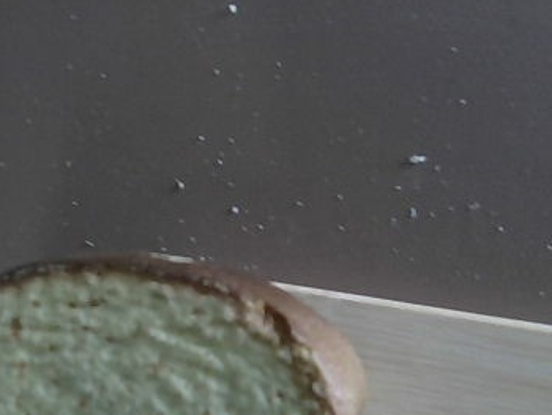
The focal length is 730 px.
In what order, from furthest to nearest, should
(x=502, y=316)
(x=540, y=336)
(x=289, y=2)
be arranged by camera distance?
(x=289, y=2) > (x=502, y=316) > (x=540, y=336)

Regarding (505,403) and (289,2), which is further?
(289,2)

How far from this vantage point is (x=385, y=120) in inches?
9.63

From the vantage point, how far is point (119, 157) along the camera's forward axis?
26.2 cm

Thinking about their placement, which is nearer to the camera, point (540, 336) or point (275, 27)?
point (540, 336)

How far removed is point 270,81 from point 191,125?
0.03 m

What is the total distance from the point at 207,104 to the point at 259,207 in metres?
0.04

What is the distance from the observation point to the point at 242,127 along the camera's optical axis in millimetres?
254

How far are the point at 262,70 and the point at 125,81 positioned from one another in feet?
0.17

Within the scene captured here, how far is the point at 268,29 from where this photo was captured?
255 millimetres

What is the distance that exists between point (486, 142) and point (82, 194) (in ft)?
0.46

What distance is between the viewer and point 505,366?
0.21 m

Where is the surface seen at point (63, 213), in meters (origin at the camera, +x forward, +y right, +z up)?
(0.265, -0.078, -0.002)

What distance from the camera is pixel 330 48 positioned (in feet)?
0.82

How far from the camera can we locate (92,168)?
0.865 ft

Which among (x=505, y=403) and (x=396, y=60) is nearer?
(x=505, y=403)

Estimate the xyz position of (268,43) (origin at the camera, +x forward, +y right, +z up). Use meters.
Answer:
(0.255, -0.003, 0.056)

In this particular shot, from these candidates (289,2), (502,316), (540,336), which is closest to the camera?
(540,336)

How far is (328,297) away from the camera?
22.6 cm

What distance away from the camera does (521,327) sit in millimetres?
215

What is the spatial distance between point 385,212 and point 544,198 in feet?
0.16

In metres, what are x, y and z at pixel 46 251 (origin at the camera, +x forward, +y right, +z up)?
(0.265, -0.085, -0.016)

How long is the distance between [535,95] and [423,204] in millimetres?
47
